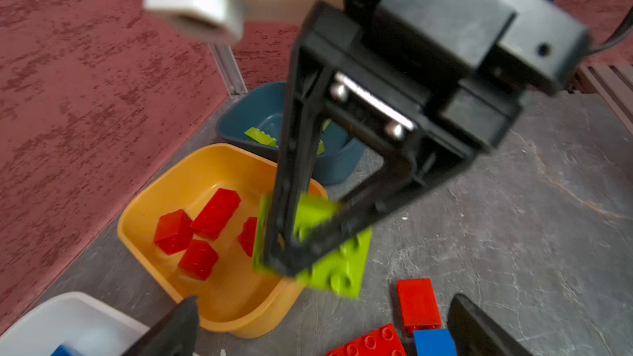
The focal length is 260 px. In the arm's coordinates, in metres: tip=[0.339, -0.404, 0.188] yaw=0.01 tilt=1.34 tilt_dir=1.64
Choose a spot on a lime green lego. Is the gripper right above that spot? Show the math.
Lime green lego: pixel (335, 275)
Going straight down, the gripper lands: below the picture
Offset right in the picture ≈ 0.003 m
Offset up in the picture ≈ 0.020 m
Picture right, in the arm's axes = (cos(yaw), sin(yaw)) = (cos(0.01), sin(0.01)) = (1.000, 0.010)
Picture up, in the arm's axes = (-sin(yaw), cos(yaw)) = (-0.010, 1.000)
Move = offset right * picture right + offset up * picture up = 0.003 * (1.000, 0.010) + 0.020 * (-0.010, 1.000) = (0.003, 0.020) m
New position = tip + move = (0.339, -0.404) + (0.003, 0.020) = (0.342, -0.384) m
Distance to move = sqrt(0.003^2 + 0.020^2) = 0.02022 m
Lined up (within 0.02 m)? 0.02022 >= 0.02, so no
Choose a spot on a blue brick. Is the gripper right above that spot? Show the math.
Blue brick: pixel (435, 345)
Going straight down, the gripper lands: below the picture
Offset right in the picture ≈ 0.058 m
Offset up in the picture ≈ 0.027 m
Picture right, in the arm's axes = (cos(yaw), sin(yaw)) = (cos(0.01), sin(0.01)) = (1.000, 0.010)
Picture up, in the arm's axes = (-sin(yaw), cos(yaw)) = (-0.010, 1.000)
Move = offset right * picture right + offset up * picture up = 0.058 * (1.000, 0.010) + 0.027 * (-0.010, 1.000) = (0.058, 0.028) m
New position = tip + move = (0.339, -0.404) + (0.058, 0.028) = (0.397, -0.376) m
Distance to move = sqrt(0.058^2 + 0.028^2) = 0.064 m
Lined up (within 0.02 m)? 0.064 >= 0.02, so no
